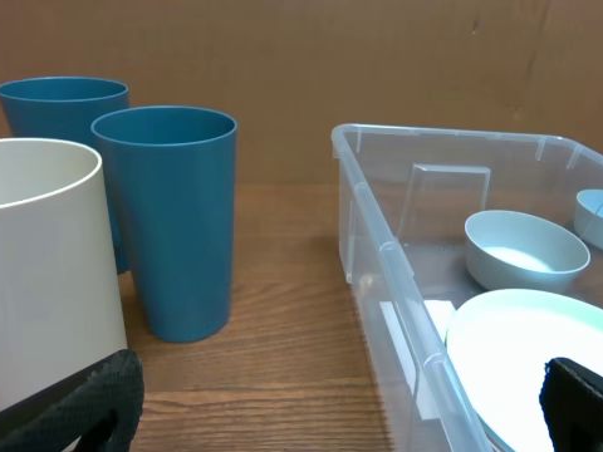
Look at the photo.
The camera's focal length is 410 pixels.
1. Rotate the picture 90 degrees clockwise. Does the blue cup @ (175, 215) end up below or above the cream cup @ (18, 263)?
below
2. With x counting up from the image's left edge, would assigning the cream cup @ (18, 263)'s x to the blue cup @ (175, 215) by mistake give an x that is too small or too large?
too small
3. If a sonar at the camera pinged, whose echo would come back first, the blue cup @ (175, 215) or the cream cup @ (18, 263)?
the cream cup
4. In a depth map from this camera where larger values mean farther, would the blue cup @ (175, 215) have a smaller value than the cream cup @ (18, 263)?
no
